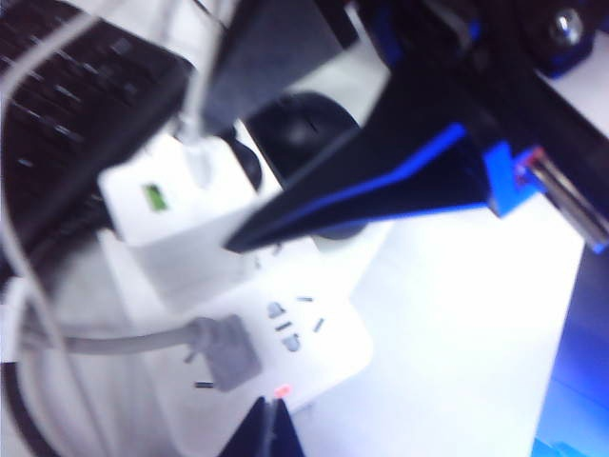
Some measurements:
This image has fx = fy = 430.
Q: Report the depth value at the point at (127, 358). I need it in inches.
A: The z-distance from the camera to the point at (127, 358) is 8 inches.
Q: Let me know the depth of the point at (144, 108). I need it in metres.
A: From the viewpoint of this photo, the point at (144, 108) is 0.23 metres away.
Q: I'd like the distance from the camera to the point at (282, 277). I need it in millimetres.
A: In this image, the depth of the point at (282, 277) is roughly 213 millimetres.
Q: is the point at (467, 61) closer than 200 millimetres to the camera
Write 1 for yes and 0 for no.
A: 1
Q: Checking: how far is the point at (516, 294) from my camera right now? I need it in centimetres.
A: In this image, the depth of the point at (516, 294) is roughly 30 centimetres.
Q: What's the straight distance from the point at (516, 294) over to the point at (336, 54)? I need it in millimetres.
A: The estimated distance from the point at (336, 54) to the point at (516, 294) is 220 millimetres.
